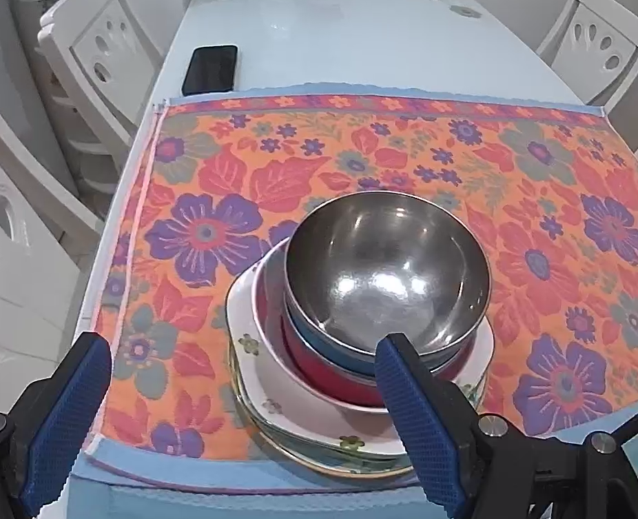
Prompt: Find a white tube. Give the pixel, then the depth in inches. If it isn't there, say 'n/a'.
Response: n/a

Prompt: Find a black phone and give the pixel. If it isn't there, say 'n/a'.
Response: 210,67

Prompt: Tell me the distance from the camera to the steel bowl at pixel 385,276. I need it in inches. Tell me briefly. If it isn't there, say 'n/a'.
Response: The depth is 10 inches.

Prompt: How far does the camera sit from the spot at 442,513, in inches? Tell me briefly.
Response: About 10 inches from the camera.

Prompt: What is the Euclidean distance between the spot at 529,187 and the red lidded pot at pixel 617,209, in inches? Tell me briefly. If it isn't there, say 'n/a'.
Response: n/a

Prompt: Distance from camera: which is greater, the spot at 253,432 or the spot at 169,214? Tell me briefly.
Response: That would be the spot at 169,214.

